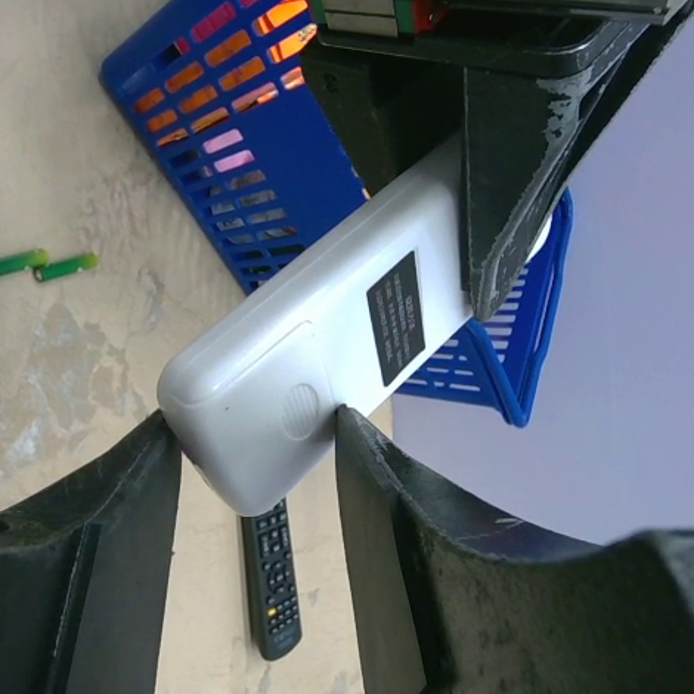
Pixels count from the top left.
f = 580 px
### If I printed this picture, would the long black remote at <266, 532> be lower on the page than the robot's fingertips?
yes

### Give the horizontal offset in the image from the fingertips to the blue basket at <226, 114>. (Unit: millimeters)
22 millimeters left

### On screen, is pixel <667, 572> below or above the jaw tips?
below

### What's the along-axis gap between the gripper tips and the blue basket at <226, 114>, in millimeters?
274 millimeters

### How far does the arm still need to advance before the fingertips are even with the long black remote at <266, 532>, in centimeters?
11.2 centimeters

